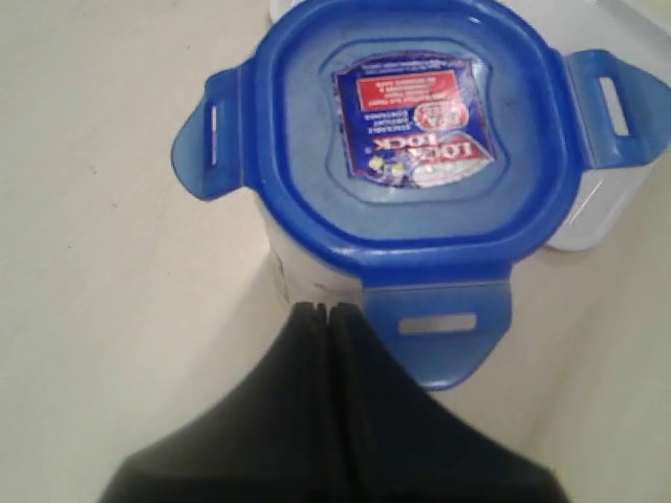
Q1. Depth reading at pixel (x=198, y=248)?
A1. around 28.7 cm

Q2. In the actual world, pixel (x=73, y=115) is how far from pixel (x=612, y=275)?
A2. around 32.7 cm

Q3. Depth comparison between pixel (x=19, y=436) and pixel (x=73, y=115): which is farther?
A3. pixel (x=73, y=115)

